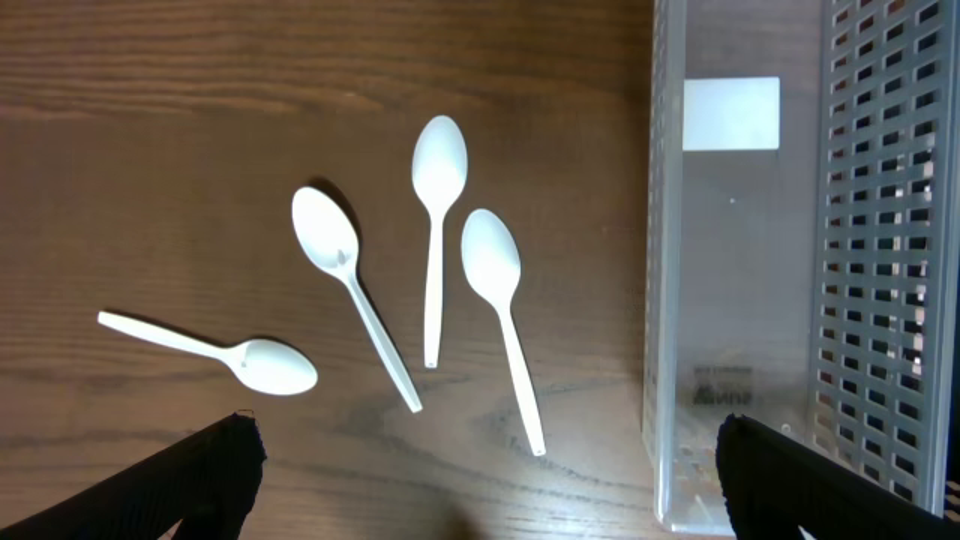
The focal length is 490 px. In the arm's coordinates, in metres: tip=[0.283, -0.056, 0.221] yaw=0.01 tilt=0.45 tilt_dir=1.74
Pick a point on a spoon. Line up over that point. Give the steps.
Spoon: pixel (488, 248)
Going straight down, the gripper lands at: (508, 316)
Gap right in the image: about -0.014 m
Gap up in the image: about 0.045 m
Image right, in the arm's axes = (cos(yaw), sin(yaw)) = (cos(0.01), sin(0.01)) = (1.000, 0.010)
Image up, in the arm's axes = (-sin(yaw), cos(yaw)) = (-0.010, 1.000)
Move = gap right * image right + gap up * image up = -0.014 * (1.000, 0.010) + 0.045 * (-0.010, 1.000) = (-0.014, 0.045) m
Goal = tip + move = (0.283, -0.056) + (-0.014, 0.045) = (0.269, -0.011) m
Distance to move = sqrt((-0.014)^2 + 0.045^2) = 0.047 m
Lined up to begin with (within 0.02 m)? 0.047 >= 0.02, so no
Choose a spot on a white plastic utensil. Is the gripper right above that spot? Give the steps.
White plastic utensil: pixel (321, 222)
Going straight down, the gripper lands at: (508, 316)
Gap right in the image: about -0.123 m
Gap up in the image: about 0.061 m
Image right, in the arm's axes = (cos(yaw), sin(yaw)) = (cos(0.01), sin(0.01)) = (1.000, 0.010)
Image up, in the arm's axes = (-sin(yaw), cos(yaw)) = (-0.010, 1.000)
Move = gap right * image right + gap up * image up = -0.123 * (1.000, 0.010) + 0.061 * (-0.010, 1.000) = (-0.124, 0.060) m
Goal = tip + move = (0.283, -0.056) + (-0.124, 0.060) = (0.159, 0.004) m
Distance to move = sqrt((-0.124)^2 + 0.060^2) = 0.138 m
Lined up (within 0.02 m)? 0.138 >= 0.02, so no
